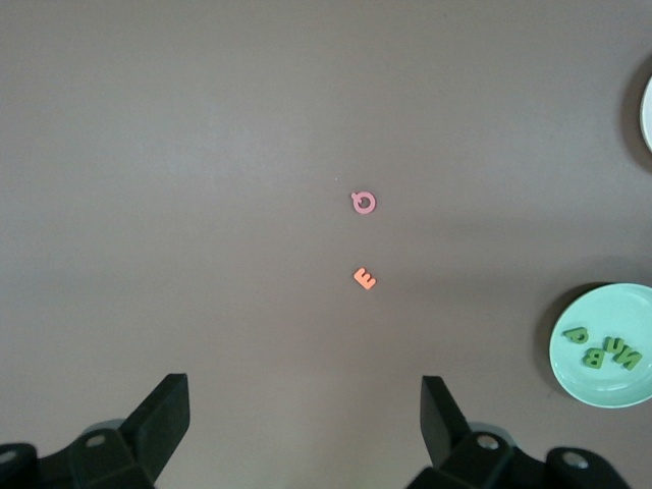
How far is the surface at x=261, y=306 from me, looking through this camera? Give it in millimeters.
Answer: 636 millimeters
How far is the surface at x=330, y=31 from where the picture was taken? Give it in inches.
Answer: 22.1 inches
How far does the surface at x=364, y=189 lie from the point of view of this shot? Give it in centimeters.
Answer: 59.7 centimeters
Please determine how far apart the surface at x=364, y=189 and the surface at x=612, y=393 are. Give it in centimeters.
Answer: 50.5 centimeters
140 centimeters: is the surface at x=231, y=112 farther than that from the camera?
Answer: no
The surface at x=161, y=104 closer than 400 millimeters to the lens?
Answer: no
